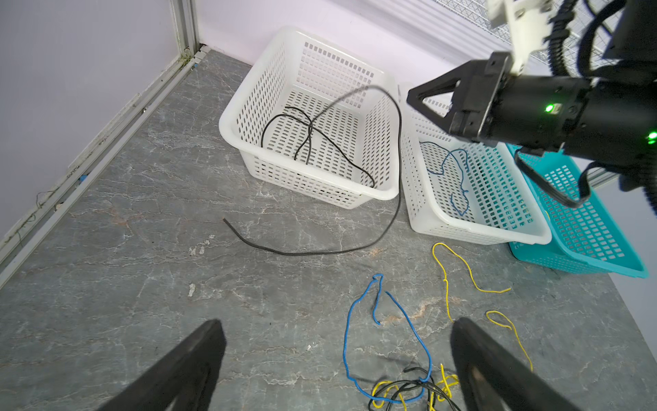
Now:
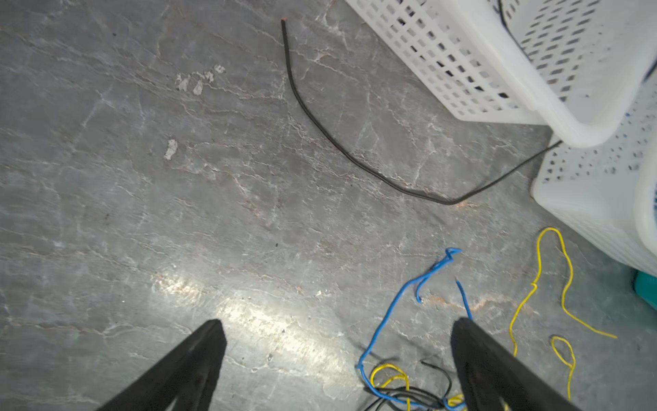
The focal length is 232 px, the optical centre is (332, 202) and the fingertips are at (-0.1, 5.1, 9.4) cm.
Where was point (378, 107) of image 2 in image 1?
[304, 220]
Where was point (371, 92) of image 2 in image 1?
[297, 215]
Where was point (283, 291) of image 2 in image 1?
[284, 356]
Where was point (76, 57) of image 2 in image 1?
[132, 261]
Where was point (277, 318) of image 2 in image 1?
[286, 378]
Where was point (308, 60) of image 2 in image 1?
[258, 213]
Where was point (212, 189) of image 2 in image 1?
[220, 304]
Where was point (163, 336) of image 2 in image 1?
out of view
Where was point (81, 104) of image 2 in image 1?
[136, 284]
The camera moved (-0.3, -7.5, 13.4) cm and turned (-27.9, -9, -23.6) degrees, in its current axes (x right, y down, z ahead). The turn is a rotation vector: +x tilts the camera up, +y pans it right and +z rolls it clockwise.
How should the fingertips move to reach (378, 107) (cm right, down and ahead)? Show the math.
Match in image 1: (304, 220)
Lens distortion: small
With the camera's turn undone = (304, 220) rotated by (27.9, 9, 23.6) degrees = (359, 98)
Parallax in x = 359 - 378 = -19 px
Pixels from centre = 359 - 332 = 27 px
Depth = (focal length * move right - pixels from centre * move ahead) / parallax = (232 * (-0.3) - 27 * 13.4) / (-19) = (-69.6 - 361.8) / (-19) = -431.4 / (-19) = 22.7 cm
Right of the camera ~ 4.5 cm
Down from the camera ~ -8.7 cm
From the fingertips = (right, down, depth) - fingertips = (4.5, -8.7, 22.7) - (-0.1, 5.1, 9.4) = (4.6, -13.8, 13.3) cm
If I closed now, would that point be between the fingertips? no
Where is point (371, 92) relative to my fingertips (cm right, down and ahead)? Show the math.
Match in image 1: (297, 215)
Lens distortion: small
With the camera's turn undone = (297, 215) rotated by (27.9, 9, 23.6) degrees = (354, 90)
Parallax in x = 354 - 371 = -17 px
Pixels from centre = 354 - 332 = 22 px
Depth = (focal length * move right - pixels from centre * move ahead) / parallax = (232 * (-0.3) - 22 * 13.4) / (-17) = (-69.6 - 294.8) / (-17) = -364.4 / (-17) = 21.4 cm
Right of the camera ~ 3.6 cm
Down from the camera ~ -9.5 cm
From the fingertips = (right, down, depth) - fingertips = (3.6, -9.5, 21.4) - (-0.1, 5.1, 9.4) = (3.7, -14.6, 12.0) cm
If I closed now, would that point be between the fingertips? no
